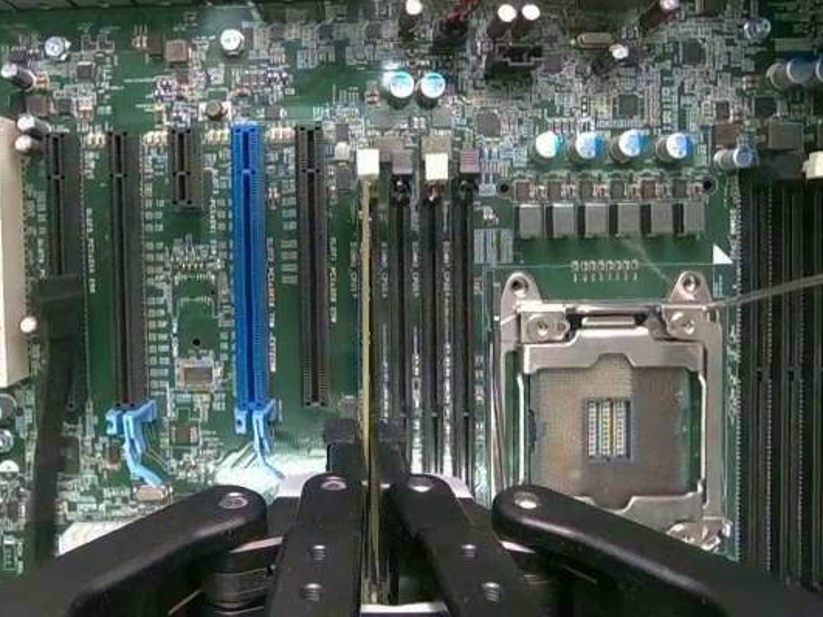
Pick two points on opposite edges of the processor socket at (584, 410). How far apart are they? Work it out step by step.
Physical span ~ 7.6 cm
Edges: (493, 411), (722, 409)
Span in pixels = sqrt((722 - 493)**2 + (411 - 409)**2) = 229 px
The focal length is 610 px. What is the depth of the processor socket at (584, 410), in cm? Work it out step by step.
Depth = focal length * physical span / span in pixels = 610 * 7.6 / 229 = 20.2 cm
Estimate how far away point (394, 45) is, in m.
0.202
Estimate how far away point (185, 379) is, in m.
0.206
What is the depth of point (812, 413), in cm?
19.8
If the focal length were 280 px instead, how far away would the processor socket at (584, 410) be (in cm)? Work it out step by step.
Depth = focal length * physical span / span in pixels = 280 * 7.6 / 229 = 9.3 cm
